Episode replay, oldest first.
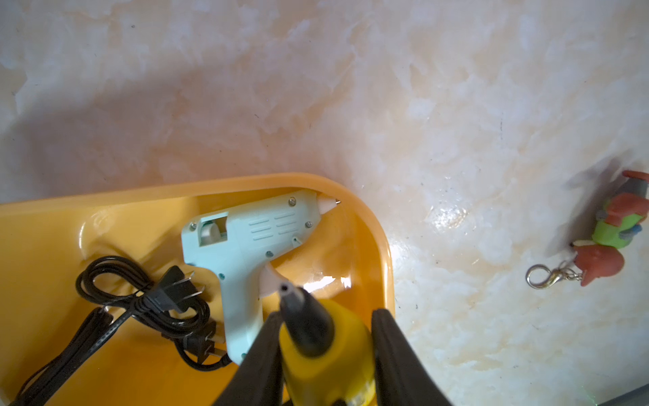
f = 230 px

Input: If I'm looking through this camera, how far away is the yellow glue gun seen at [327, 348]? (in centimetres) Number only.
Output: 7.0
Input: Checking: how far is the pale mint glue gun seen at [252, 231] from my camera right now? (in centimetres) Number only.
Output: 15.2
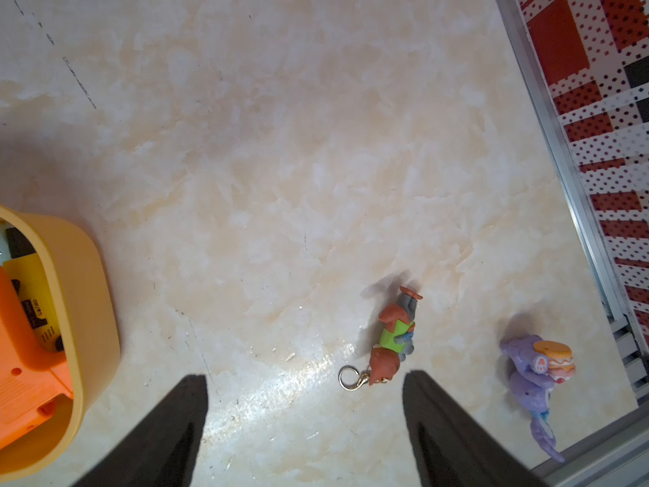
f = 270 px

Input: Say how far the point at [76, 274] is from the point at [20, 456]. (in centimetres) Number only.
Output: 11.4
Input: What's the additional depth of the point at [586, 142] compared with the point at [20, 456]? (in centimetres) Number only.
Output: 15.6
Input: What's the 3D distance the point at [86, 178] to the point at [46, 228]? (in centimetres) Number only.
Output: 6.2
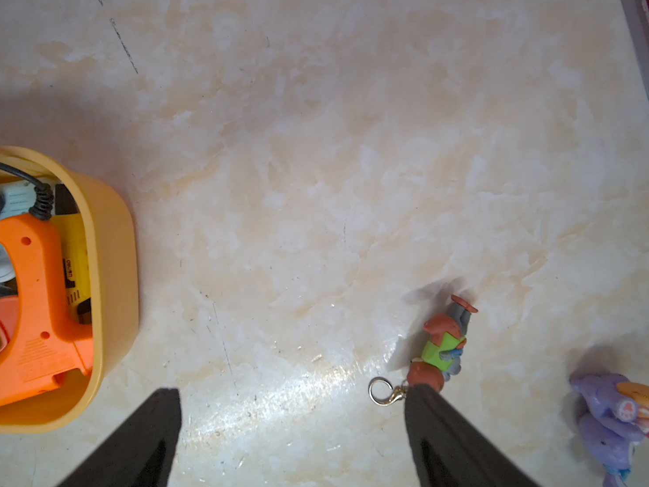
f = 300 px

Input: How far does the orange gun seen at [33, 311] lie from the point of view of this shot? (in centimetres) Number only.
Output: 16.4
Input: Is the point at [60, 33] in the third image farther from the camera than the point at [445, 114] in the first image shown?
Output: yes
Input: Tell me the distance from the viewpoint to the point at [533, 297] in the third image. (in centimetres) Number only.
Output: 26.1
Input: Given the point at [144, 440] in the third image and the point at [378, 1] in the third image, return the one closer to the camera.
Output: point at [144, 440] in the third image
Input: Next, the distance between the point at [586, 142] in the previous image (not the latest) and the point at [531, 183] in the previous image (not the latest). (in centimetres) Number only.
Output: 10.6
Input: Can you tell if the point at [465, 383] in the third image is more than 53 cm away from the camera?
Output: no
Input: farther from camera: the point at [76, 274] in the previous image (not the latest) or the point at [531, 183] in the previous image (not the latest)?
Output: point at [531, 183] in the previous image (not the latest)
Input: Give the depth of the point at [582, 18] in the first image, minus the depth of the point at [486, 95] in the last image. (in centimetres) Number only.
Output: -9.7
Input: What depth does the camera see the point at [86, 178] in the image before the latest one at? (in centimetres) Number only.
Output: 21.1
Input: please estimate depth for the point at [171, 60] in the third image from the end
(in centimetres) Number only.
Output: 15.4
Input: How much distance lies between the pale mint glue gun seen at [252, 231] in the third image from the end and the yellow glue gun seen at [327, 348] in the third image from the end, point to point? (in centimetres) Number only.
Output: 9.9
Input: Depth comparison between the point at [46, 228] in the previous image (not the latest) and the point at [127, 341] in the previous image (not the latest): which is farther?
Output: point at [127, 341] in the previous image (not the latest)
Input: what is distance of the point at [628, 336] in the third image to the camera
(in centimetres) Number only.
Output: 27.1
